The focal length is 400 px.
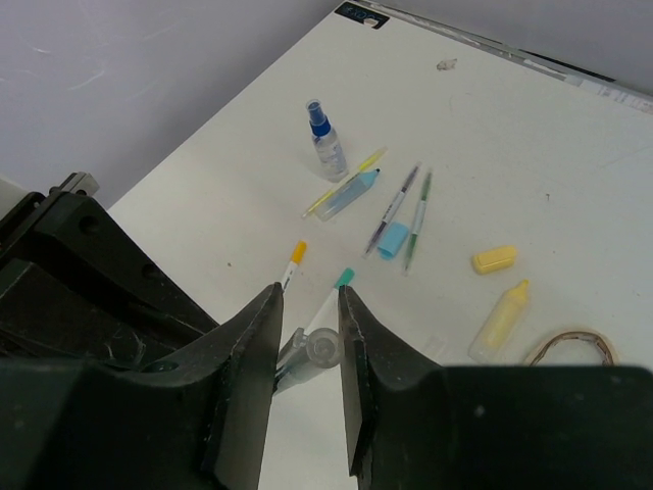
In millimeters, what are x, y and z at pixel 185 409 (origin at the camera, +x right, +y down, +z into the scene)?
(-18, 20, 50)

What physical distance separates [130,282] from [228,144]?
1.693 feet

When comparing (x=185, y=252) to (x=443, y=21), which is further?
(x=443, y=21)

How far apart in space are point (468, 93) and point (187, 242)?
0.457 metres

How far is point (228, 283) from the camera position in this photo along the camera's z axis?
0.529 metres

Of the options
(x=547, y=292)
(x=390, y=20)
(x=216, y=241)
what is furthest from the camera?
(x=390, y=20)

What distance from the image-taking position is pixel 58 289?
14.6 centimetres

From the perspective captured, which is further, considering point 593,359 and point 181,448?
point 593,359

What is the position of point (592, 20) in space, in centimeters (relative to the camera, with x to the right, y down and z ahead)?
(33.8, -29.3, 50.4)

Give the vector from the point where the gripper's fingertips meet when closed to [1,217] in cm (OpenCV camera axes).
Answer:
(-11.9, -2.9, 0.2)

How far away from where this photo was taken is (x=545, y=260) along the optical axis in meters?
0.440

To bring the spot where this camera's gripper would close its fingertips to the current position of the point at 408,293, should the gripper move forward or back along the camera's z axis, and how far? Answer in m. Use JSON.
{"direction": "forward", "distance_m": 0.313}

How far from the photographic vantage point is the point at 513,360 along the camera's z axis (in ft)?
1.327

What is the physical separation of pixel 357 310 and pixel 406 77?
0.583m

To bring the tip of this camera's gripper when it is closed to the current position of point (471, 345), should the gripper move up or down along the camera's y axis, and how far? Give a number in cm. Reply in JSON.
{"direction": "down", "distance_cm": 8.3}

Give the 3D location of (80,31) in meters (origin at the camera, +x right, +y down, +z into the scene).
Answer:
(-0.328, -0.292, 0.525)

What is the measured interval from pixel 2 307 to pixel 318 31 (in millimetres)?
720

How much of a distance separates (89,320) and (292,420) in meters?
0.324

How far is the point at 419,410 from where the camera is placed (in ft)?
0.128

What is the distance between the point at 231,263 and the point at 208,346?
465 millimetres

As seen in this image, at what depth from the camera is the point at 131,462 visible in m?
0.042

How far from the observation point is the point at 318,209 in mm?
537

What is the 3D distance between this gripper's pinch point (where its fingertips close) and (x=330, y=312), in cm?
32.9

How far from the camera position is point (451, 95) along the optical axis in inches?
22.58

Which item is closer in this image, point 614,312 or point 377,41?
point 614,312

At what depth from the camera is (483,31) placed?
2.049 feet

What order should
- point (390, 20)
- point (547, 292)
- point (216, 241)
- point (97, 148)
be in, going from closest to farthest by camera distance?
point (547, 292) → point (216, 241) → point (97, 148) → point (390, 20)
